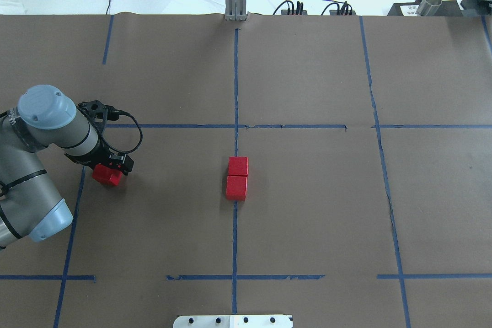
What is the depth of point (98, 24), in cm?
102.1
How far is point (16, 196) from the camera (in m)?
0.534
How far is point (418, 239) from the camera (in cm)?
79.1
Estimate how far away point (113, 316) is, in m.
0.721
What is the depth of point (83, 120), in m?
0.605
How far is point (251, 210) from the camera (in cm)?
81.6
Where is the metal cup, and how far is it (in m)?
(426, 8), 1.076 m
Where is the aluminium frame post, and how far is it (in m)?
(235, 10), 0.992 m
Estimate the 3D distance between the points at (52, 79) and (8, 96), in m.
0.132
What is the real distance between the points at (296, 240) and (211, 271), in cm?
21.9
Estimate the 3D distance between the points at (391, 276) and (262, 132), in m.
0.482
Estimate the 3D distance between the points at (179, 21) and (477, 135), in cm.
94.8
